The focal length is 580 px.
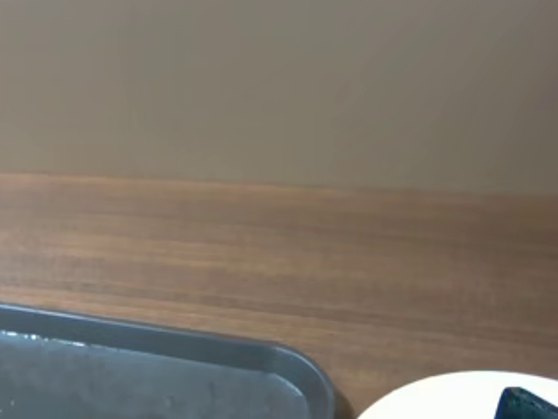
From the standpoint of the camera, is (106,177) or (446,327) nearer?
(446,327)

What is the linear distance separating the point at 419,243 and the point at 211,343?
0.778ft

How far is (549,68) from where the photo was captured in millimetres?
567

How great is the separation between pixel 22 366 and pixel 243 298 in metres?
0.167

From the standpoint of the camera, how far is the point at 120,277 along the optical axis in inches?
18.58

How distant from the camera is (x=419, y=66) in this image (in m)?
0.576

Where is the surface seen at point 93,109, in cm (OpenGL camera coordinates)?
(-20.7, 11.2, -62.7)

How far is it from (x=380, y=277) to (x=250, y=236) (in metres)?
0.127

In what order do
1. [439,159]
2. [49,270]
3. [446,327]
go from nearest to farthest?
1. [446,327]
2. [49,270]
3. [439,159]

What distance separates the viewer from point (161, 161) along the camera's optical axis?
0.648m

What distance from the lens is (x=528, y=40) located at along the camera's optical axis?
1.826ft

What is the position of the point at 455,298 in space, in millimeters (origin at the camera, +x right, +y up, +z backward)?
(132, -67, -456)

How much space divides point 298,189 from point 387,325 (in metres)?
0.242

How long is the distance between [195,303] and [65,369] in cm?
11.1

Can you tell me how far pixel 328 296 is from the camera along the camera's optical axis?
1.488 feet

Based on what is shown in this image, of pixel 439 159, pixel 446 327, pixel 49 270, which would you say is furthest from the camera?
pixel 439 159

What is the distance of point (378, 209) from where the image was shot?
0.592m

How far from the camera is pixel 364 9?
0.556 m

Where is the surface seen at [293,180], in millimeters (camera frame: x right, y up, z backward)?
(14, 31, -644)

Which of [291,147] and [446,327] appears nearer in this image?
[446,327]

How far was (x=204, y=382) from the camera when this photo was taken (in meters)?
0.360

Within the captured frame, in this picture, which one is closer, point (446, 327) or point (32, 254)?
point (446, 327)

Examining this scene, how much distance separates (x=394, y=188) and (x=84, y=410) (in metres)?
0.410
